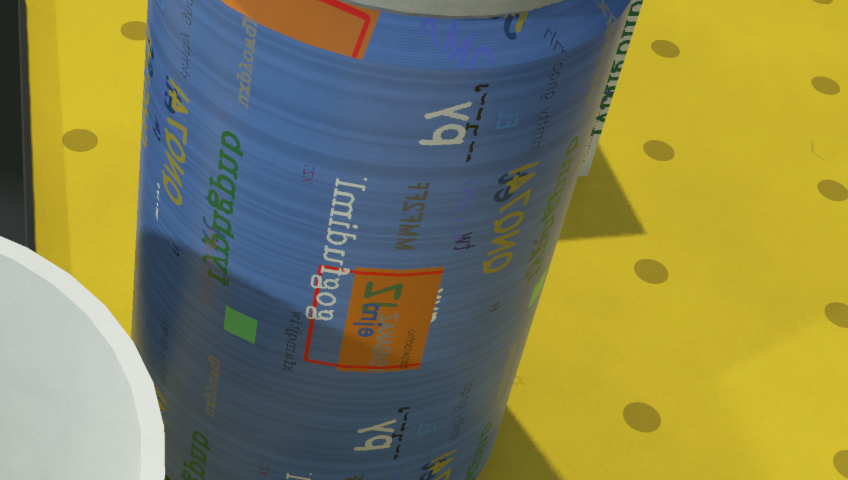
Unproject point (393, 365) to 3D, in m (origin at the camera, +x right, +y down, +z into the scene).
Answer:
(-0.005, 0.021, 0.259)

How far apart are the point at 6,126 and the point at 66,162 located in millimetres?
16

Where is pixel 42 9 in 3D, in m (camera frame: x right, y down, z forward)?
(-0.102, -0.061, 0.407)

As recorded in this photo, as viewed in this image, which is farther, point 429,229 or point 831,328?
point 831,328

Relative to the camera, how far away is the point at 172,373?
278 mm

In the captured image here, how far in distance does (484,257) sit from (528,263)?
0.048ft

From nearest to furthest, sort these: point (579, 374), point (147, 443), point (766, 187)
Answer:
point (147, 443)
point (579, 374)
point (766, 187)

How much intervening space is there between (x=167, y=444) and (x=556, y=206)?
9.1cm

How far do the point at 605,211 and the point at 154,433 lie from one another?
206 millimetres

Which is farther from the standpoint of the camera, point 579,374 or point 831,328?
point 831,328

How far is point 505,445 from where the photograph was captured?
325mm

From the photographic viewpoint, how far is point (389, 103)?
21.9cm

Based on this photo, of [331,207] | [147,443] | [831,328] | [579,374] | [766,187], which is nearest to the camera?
[147,443]

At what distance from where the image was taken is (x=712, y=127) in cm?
41.9

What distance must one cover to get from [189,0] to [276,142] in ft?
0.080

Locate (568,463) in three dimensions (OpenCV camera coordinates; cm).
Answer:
(3.1, 4.7, 32.4)

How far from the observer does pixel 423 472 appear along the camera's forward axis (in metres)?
0.286

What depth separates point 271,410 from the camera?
10.54 inches

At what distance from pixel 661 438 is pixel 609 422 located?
1.2 cm

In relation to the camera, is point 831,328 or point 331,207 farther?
point 831,328

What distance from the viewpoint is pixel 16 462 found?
236 millimetres

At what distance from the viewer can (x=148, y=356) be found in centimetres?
28.5

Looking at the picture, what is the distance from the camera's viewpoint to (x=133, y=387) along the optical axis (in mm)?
203
